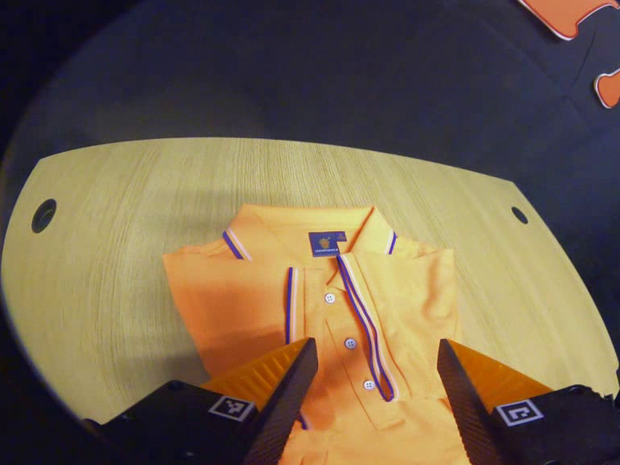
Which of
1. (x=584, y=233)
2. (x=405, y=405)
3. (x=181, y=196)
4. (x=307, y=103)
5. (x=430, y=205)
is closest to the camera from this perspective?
(x=405, y=405)

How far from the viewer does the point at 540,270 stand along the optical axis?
11.96 inches

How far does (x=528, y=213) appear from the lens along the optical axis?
1.367ft

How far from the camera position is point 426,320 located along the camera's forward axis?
20.5cm

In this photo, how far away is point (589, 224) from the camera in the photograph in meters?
0.412

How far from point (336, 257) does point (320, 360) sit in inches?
4.40

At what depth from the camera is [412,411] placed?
15.1 cm

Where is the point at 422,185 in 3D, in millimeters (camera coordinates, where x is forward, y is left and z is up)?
(364, -171, 84)

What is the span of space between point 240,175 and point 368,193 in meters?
0.163

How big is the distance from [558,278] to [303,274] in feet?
1.537

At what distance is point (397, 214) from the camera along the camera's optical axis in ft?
1.017

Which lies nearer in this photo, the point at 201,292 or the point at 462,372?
the point at 462,372

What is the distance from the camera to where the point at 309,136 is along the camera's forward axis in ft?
1.143

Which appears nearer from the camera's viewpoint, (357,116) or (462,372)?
(462,372)

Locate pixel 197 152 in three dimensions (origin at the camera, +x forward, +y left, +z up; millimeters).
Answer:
(303, 155, 117)

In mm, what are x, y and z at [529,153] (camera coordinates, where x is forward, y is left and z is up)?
(379, -456, 207)

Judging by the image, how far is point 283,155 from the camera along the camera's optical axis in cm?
33.3

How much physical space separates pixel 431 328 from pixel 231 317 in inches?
6.80

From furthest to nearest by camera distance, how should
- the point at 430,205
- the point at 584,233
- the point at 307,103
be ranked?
the point at 584,233
the point at 430,205
the point at 307,103

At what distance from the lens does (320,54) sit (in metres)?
0.226

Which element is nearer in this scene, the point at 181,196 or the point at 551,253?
the point at 181,196

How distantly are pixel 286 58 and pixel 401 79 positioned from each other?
0.484 ft

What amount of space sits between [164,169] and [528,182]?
789 millimetres
